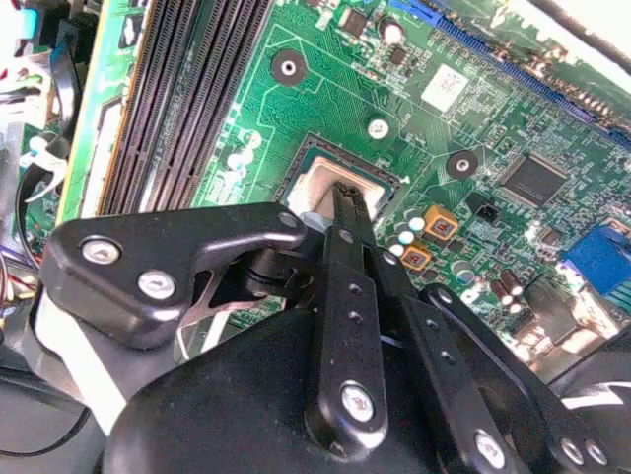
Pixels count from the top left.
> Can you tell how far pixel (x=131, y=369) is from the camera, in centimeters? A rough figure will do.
6 cm
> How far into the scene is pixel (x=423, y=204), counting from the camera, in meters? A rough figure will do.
0.16 m
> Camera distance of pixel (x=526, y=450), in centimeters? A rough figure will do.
9 cm
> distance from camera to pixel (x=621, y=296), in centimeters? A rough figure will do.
15 cm
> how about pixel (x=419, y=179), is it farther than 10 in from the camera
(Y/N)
N
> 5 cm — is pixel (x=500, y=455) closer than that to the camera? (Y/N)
N
